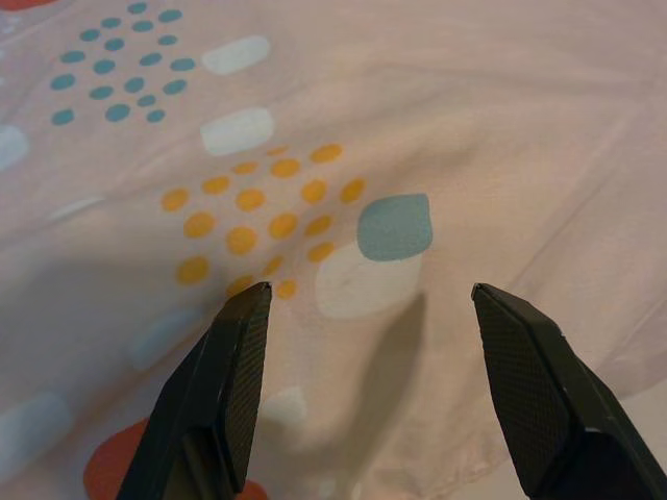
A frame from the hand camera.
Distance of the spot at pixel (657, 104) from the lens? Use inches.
6.7 in.
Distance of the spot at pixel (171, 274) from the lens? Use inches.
4.4 in.
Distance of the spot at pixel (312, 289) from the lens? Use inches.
5.0 in.
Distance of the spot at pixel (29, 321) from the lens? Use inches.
4.0 in.
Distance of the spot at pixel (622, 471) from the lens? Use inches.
2.5 in.
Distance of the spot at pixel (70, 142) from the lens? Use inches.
5.0 in.
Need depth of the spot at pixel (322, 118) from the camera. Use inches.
5.4 in.
